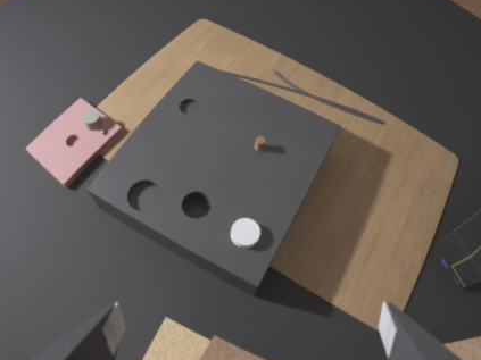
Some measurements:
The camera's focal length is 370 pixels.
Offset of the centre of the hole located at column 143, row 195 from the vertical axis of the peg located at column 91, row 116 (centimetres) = 13.2
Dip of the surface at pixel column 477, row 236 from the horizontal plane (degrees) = 0
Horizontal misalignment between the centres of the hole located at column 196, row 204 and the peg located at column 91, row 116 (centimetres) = 17.0
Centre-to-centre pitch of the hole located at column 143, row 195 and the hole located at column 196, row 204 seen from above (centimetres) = 4.9
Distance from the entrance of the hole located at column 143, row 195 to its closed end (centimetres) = 0.7
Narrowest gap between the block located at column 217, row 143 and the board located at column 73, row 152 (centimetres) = 3.5
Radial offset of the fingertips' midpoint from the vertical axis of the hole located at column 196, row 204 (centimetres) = 12.4
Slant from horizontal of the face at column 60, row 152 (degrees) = 0
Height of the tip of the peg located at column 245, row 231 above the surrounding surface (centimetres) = 0.8
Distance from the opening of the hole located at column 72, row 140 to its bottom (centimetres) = 0.7
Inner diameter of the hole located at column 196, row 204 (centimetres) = 2.6
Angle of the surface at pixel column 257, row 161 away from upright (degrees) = 90
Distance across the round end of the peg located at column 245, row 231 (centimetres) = 2.4
